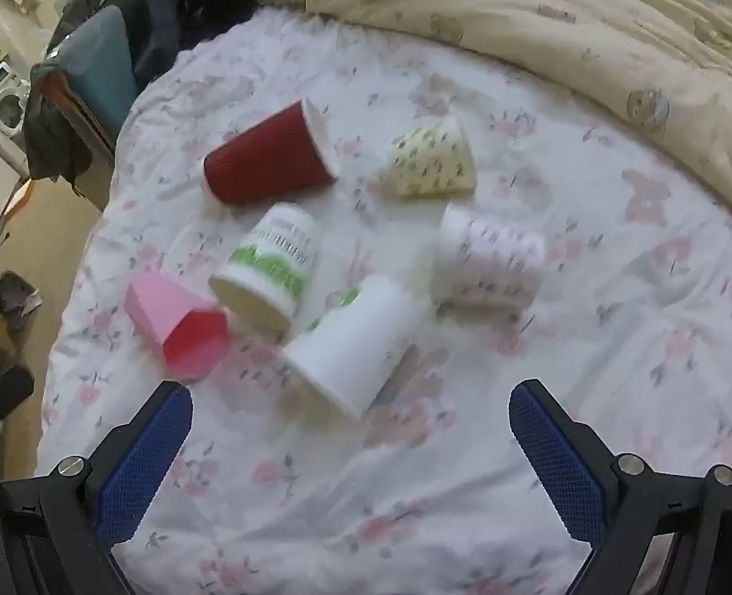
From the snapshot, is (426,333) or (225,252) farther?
(225,252)

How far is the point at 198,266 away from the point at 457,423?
274 millimetres

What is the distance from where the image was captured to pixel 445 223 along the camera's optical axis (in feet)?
0.801

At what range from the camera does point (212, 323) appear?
0.287 metres

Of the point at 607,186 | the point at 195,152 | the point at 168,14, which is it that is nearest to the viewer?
the point at 607,186

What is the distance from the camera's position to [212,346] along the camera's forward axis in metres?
0.300

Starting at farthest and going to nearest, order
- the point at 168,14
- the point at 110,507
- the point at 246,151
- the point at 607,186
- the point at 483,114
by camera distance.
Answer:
1. the point at 168,14
2. the point at 483,114
3. the point at 246,151
4. the point at 607,186
5. the point at 110,507

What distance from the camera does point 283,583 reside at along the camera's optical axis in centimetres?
19.5

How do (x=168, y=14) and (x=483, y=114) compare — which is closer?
(x=483, y=114)

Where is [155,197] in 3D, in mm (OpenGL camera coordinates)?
(-252, 117, -404)

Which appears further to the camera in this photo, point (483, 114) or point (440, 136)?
point (483, 114)

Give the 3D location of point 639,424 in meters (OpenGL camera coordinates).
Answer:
(0.182, -0.087, -0.200)

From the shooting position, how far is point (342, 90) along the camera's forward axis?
1.499 feet

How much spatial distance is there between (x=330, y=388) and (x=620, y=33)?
497 mm

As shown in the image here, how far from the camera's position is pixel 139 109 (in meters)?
0.513

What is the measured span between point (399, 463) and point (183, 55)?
0.809 m

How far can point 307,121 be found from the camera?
0.312m

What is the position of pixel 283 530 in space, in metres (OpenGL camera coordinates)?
(-0.053, -0.158, -0.223)

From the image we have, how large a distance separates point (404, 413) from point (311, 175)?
224mm

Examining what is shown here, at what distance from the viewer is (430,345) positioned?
0.272m

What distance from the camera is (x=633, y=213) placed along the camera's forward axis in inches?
10.54

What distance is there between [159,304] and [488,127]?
1.152ft

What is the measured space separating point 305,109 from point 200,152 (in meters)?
0.213
